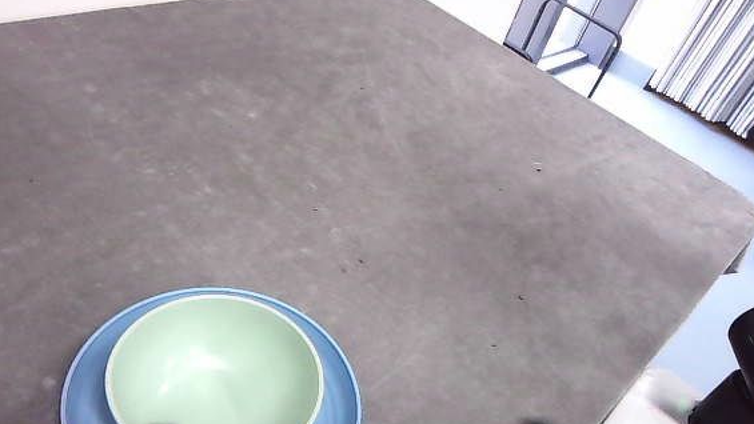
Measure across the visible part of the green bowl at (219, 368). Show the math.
Actual size ~ 14.2 cm
Edges: (106, 384), (323, 384)
Apparent size = 323 - 106 = 217 px
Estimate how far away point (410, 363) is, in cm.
51.2
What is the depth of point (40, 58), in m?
0.69
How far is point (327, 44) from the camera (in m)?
0.89
